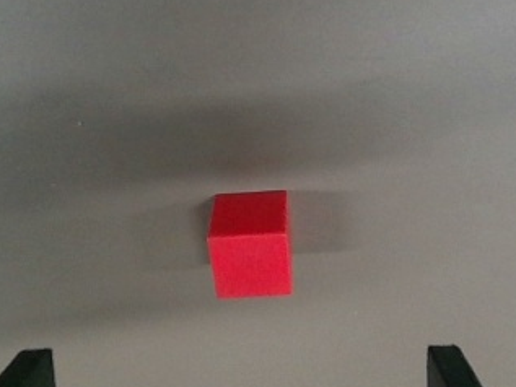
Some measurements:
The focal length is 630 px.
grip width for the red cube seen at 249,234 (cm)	3.5
